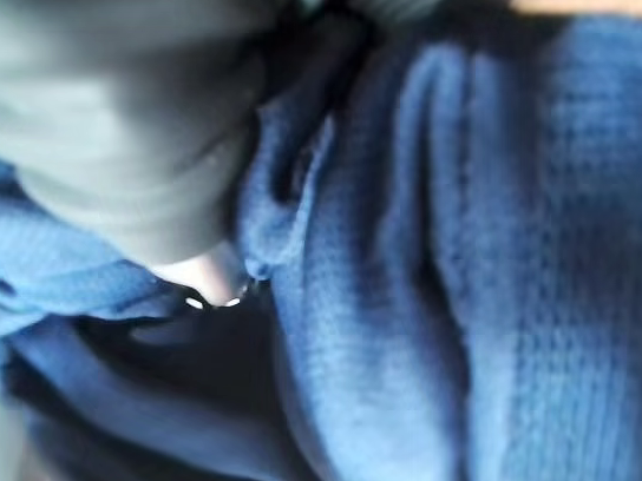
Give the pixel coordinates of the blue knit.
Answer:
(443,313)

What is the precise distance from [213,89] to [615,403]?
3.38 inches

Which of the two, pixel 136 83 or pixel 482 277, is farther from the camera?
pixel 482 277

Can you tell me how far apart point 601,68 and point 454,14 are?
29 mm

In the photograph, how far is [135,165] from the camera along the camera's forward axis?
0.202ft

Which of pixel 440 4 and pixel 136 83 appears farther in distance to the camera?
pixel 440 4

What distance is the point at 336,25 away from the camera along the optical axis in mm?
78

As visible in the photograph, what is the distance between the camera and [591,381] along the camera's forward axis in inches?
2.61

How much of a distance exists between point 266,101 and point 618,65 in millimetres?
66

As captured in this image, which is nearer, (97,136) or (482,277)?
(97,136)

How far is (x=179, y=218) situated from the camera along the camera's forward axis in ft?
0.239

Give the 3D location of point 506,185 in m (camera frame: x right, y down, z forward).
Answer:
(0.037, -0.011, 0.075)

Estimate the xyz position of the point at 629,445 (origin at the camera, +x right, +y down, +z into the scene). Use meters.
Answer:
(0.055, 0.036, 0.066)

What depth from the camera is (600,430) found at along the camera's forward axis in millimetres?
63

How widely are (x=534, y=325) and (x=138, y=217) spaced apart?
81mm

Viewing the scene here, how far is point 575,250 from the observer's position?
72 mm

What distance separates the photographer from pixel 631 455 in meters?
0.065

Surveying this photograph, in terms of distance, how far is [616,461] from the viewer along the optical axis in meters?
0.065
